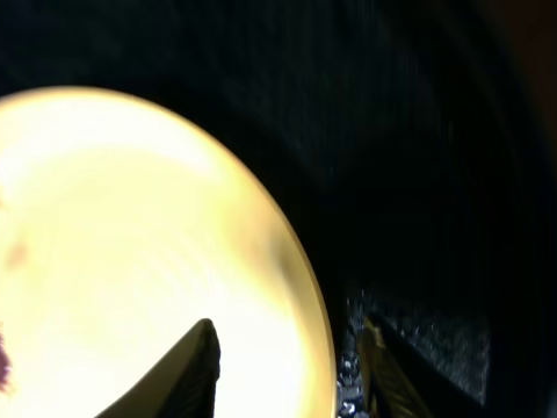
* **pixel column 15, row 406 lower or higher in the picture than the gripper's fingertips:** lower
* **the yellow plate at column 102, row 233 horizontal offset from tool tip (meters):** 0.061 left
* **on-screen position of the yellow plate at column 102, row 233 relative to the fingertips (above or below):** above
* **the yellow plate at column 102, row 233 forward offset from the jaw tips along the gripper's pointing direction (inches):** 1.7
